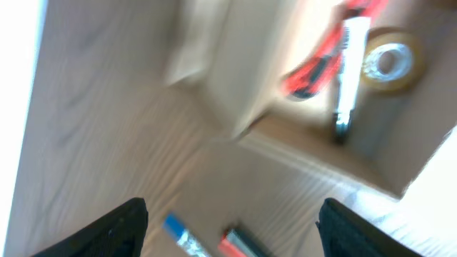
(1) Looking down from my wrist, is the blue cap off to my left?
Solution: Yes.
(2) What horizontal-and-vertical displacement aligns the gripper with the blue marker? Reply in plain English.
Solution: For a straight-on approach to the blue marker, shift the end effector 7 centimetres left and 25 centimetres down.
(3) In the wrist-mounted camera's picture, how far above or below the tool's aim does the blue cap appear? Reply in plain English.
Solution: In the end effector's frame, the blue cap's up/down displacement from the approach line is 24 centimetres down.
